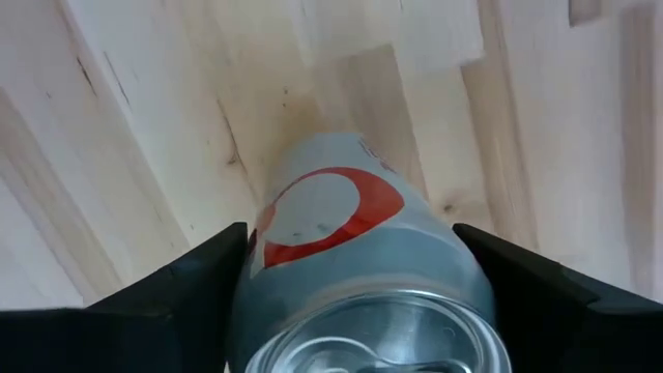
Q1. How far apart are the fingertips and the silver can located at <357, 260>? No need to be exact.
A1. 4 centimetres.

